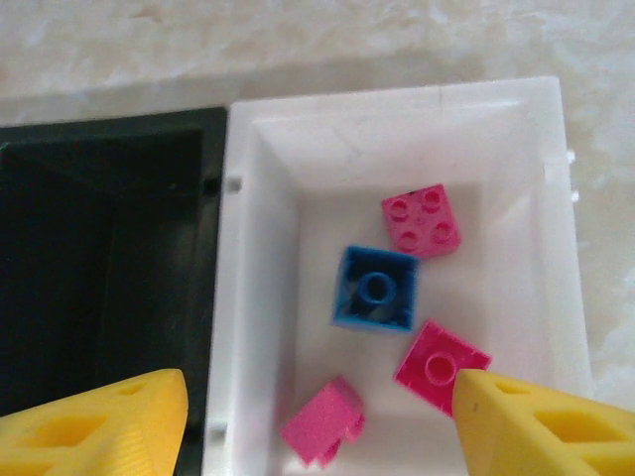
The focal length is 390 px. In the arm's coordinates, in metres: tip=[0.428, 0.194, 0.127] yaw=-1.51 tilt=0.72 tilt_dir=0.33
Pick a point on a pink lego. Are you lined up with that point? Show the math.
Pink lego: pixel (431, 366)
Where the gripper would land, going straight down: (368, 360)
Gap right in the picture ~ 0.030 m
Gap up in the picture ~ -0.002 m
Picture right, in the arm's axes = (cos(yaw), sin(yaw)) = (cos(-1.51), sin(-1.51)) = (0.061, -0.998)
Picture up, in the arm's axes = (-sin(yaw), cos(yaw)) = (0.998, 0.061)
Move = gap right * picture right + gap up * picture up = 0.030 * (0.061, -0.998) + (-0.002) * (0.998, 0.061) = (0.000, -0.030) m
Target = tip + move = (0.428, 0.194) + (0.000, -0.030) = (0.428, 0.164) m
Length of the move = sqrt(0.000**2 + (-0.030)**2) = 0.030 m
Lined up (within 0.02 m)? 0.030 >= 0.02, so no
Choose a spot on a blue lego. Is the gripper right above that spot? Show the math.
Blue lego: pixel (375, 288)
Where the gripper would land, going straight down: (368, 360)
Gap right in the picture ~ 0.007 m
Gap up in the picture ~ 0.034 m
Picture right, in the arm's axes = (cos(yaw), sin(yaw)) = (cos(-1.51), sin(-1.51)) = (0.061, -0.998)
Picture up, in the arm's axes = (-sin(yaw), cos(yaw)) = (0.998, 0.061)
Move = gap right * picture right + gap up * picture up = 0.007 * (0.061, -0.998) + 0.034 * (0.998, 0.061) = (0.034, -0.005) m
Target = tip + move = (0.428, 0.194) + (0.034, -0.005) = (0.462, 0.189) m
Length of the move = sqrt(0.034**2 + (-0.005)**2) = 0.034 m
Lined up (within 0.02 m)? 0.034 >= 0.02, so no
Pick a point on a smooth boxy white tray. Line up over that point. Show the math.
Smooth boxy white tray: pixel (314, 163)
Where the gripper would land, going straight down: (368, 360)
Gap right in the picture ~ -0.018 m
Gap up in the picture ~ 0.093 m
Picture right, in the arm's axes = (cos(yaw), sin(yaw)) = (cos(-1.51), sin(-1.51)) = (0.061, -0.998)
Picture up, in the arm's axes = (-sin(yaw), cos(yaw)) = (0.998, 0.061)
Move = gap right * picture right + gap up * picture up = -0.018 * (0.061, -0.998) + 0.093 * (0.998, 0.061) = (0.092, 0.024) m
Target = tip + move = (0.428, 0.194) + (0.092, 0.024) = (0.520, 0.218) m
Length of the move = sqrt(0.092**2 + 0.024**2) = 0.095 m
Lined up already (within 0.02 m)? 0.095 >= 0.02, so no
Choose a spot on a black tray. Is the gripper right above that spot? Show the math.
Black tray: pixel (109, 202)
Where the gripper would land, going straight down: (368, 360)
Gap right in the picture ~ -0.153 m
Gap up in the picture ~ 0.092 m
Picture right, in the arm's axes = (cos(yaw), sin(yaw)) = (cos(-1.51), sin(-1.51)) = (0.061, -0.998)
Picture up, in the arm's axes = (-sin(yaw), cos(yaw)) = (0.998, 0.061)
Move = gap right * picture right + gap up * picture up = -0.153 * (0.061, -0.998) + 0.092 * (0.998, 0.061) = (0.082, 0.158) m
Target = tip + move = (0.428, 0.194) + (0.082, 0.158) = (0.510, 0.352) m
Length of the move = sqrt(0.082**2 + 0.158**2) = 0.178 m
Lined up (within 0.02 m)? 0.178 >= 0.02, so no
